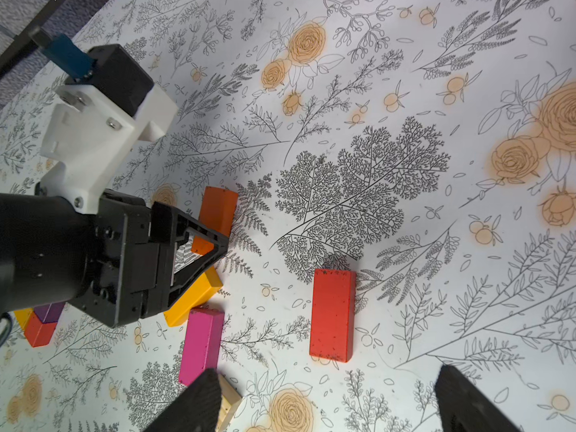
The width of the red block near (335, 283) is 1.2 inches.
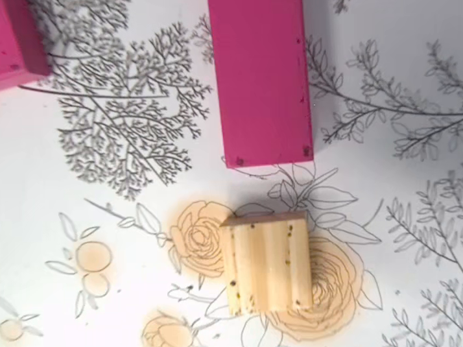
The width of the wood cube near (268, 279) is 1.2 inches.
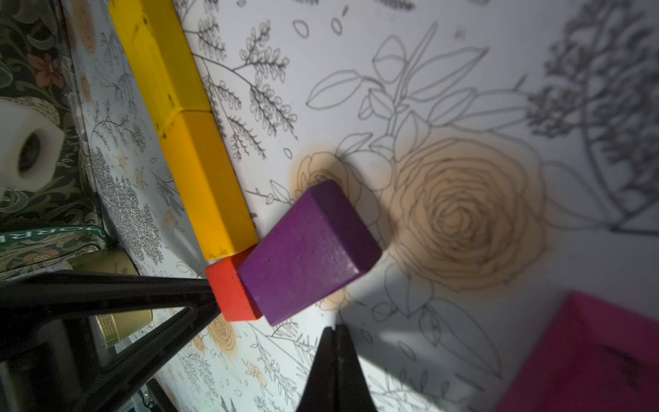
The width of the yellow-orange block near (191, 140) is 1.2 inches.
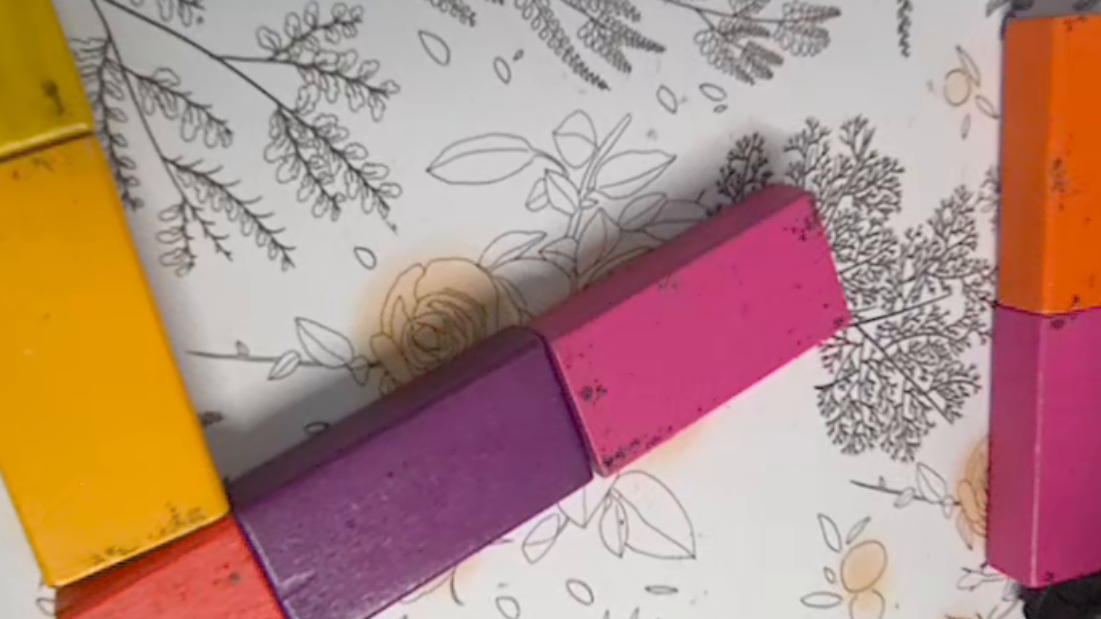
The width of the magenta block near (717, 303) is 1.2 inches.
